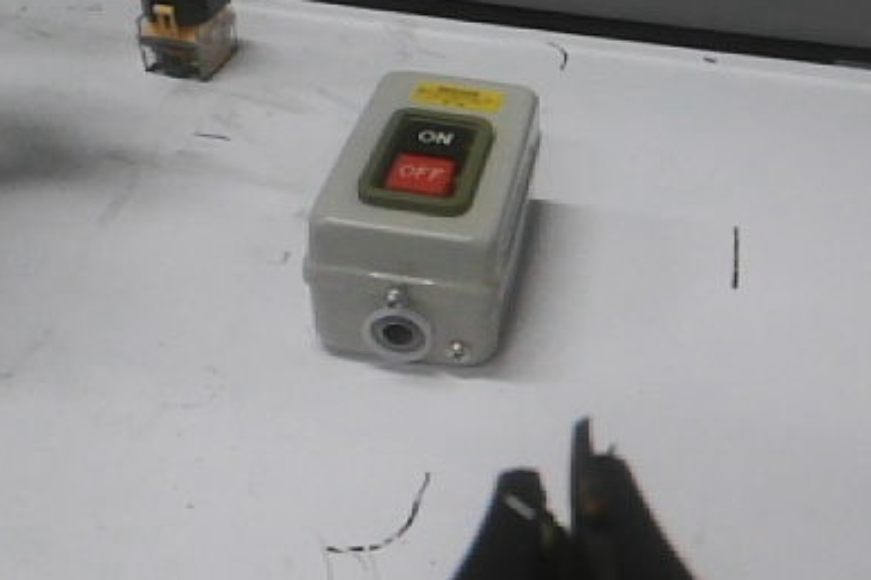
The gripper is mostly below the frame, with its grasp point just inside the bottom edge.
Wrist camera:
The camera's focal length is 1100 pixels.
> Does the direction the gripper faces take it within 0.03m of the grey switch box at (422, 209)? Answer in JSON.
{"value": false}
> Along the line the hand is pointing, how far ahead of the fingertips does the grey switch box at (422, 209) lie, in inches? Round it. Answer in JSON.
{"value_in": 8}
